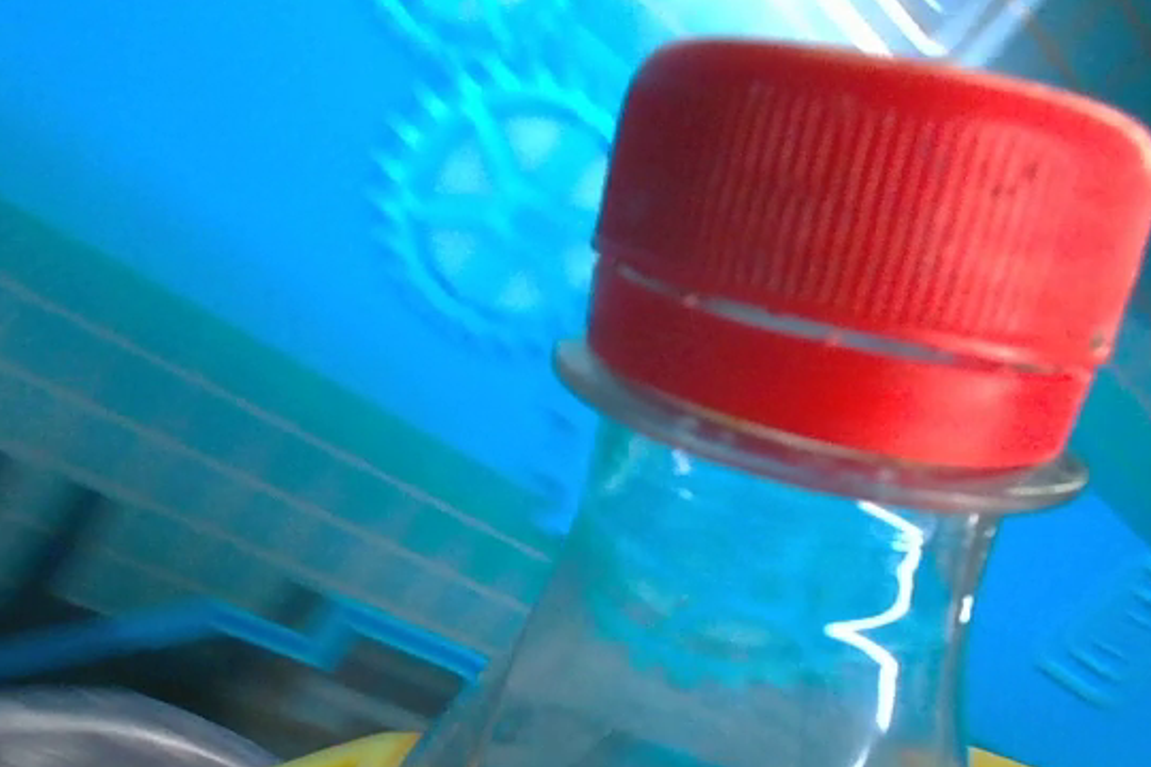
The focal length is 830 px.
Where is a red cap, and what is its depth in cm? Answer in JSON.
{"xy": [866, 254], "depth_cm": 6.3}
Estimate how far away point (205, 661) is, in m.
0.445
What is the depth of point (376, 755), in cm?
8.4
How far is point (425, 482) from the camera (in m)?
0.423
